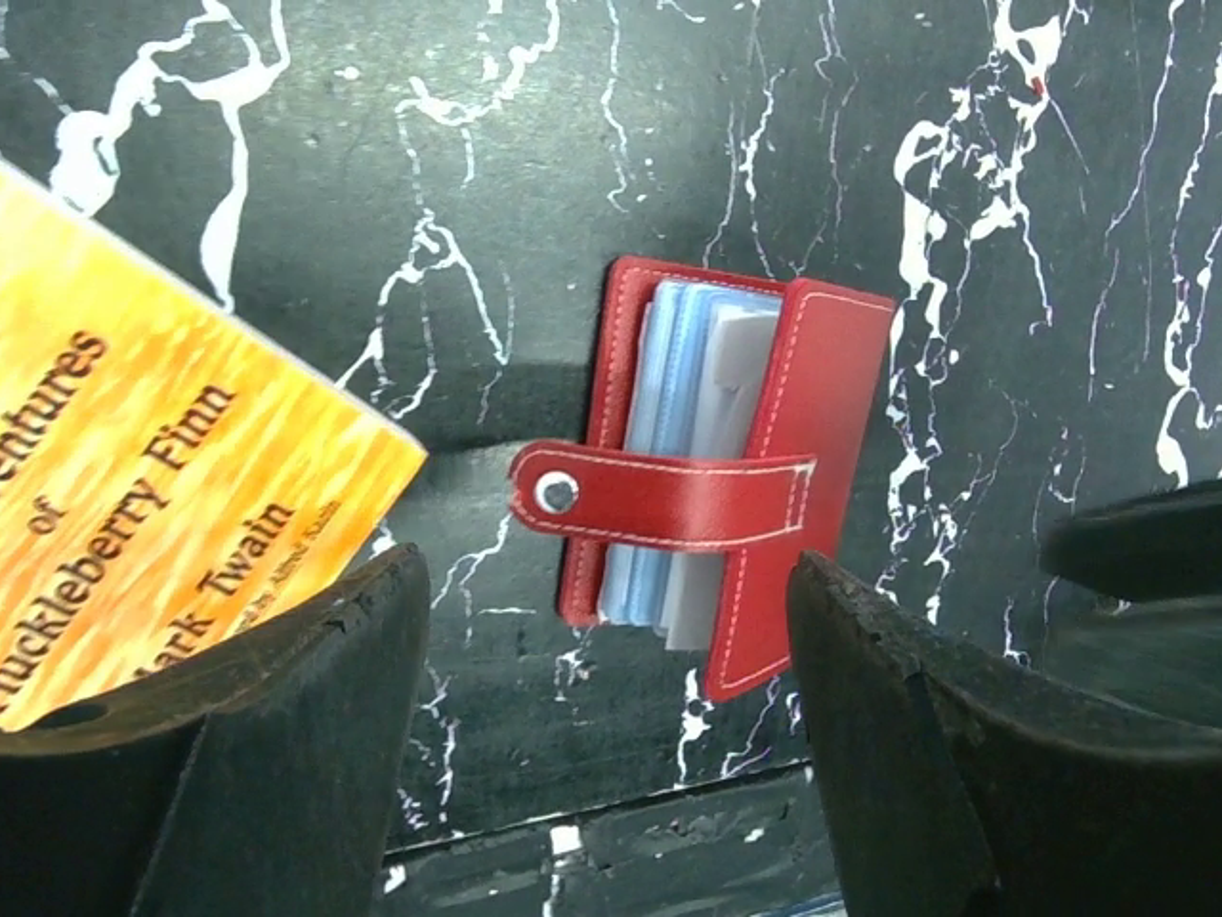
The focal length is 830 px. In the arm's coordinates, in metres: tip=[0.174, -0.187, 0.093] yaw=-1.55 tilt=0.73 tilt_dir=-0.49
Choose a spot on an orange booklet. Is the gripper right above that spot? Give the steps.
Orange booklet: at (111, 482)
Spot straight below the gripper: (531, 501)
Error right in the image ≈ -0.084 m
Error up in the image ≈ 0.009 m
Image right, in the arm's axes = (cos(yaw), sin(yaw)) = (cos(-1.55), sin(-1.55)) = (0.021, -1.000)
Image up, in the arm's axes = (-sin(yaw), cos(yaw)) = (1.000, 0.021)
Move = error right × image right + error up × image up = -0.084 × (0.021, -1.000) + 0.009 × (1.000, 0.021) = (0.007, 0.084) m
Target = tip + move = (0.174, -0.187) + (0.007, 0.084) = (0.181, -0.103) m
Distance to move = √(0.007² + 0.084²) = 0.084 m
Lined up (within 0.02 m)? 0.084 ≥ 0.02, so no
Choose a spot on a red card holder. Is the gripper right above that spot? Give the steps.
Red card holder: at (753, 507)
Spot straight below the gripper: (531, 501)
Error right in the image ≈ 0.048 m
Error up in the image ≈ -0.003 m
Image right, in the arm's axes = (cos(yaw), sin(yaw)) = (cos(-1.55), sin(-1.55)) = (0.021, -1.000)
Image up, in the arm's axes = (-sin(yaw), cos(yaw)) = (1.000, 0.021)
Move = error right × image right + error up × image up = 0.048 × (0.021, -1.000) + (-0.003) × (1.000, 0.021) = (-0.002, -0.048) m
Target = tip + move = (0.174, -0.187) + (-0.002, -0.048) = (0.172, -0.235) m
Distance to move = √((-0.002)² + (-0.048)²) = 0.048 m
Lined up (within 0.02 m)? 0.048 ≥ 0.02, so no
